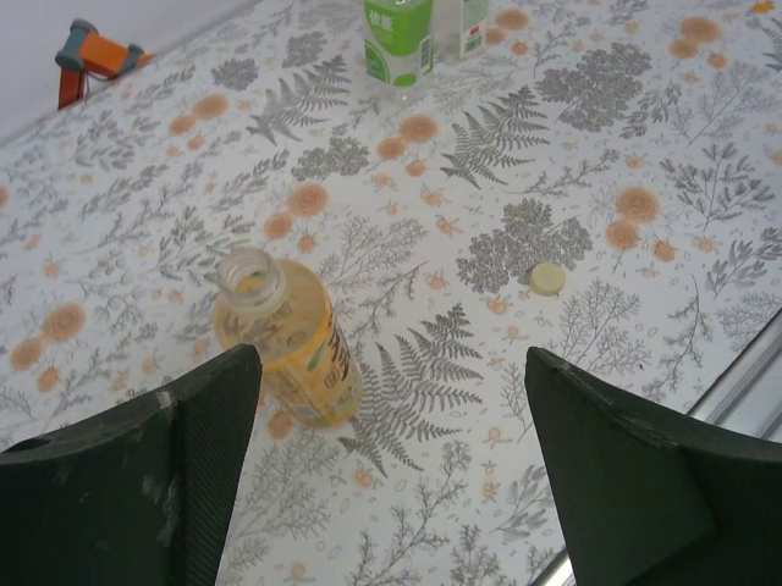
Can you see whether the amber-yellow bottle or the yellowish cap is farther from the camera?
the yellowish cap
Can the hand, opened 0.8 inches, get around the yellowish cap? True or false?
false
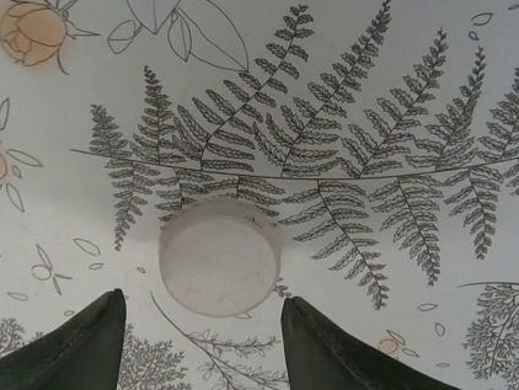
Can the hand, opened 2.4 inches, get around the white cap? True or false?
true
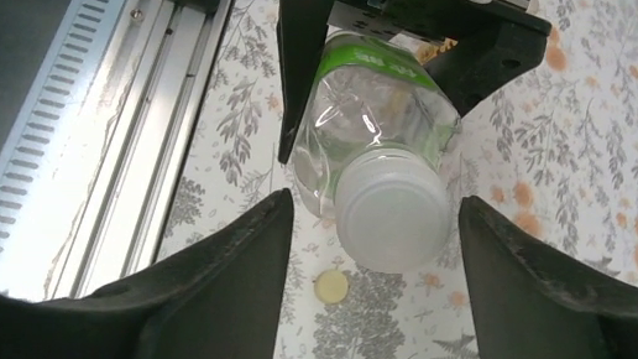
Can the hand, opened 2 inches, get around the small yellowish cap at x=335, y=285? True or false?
true
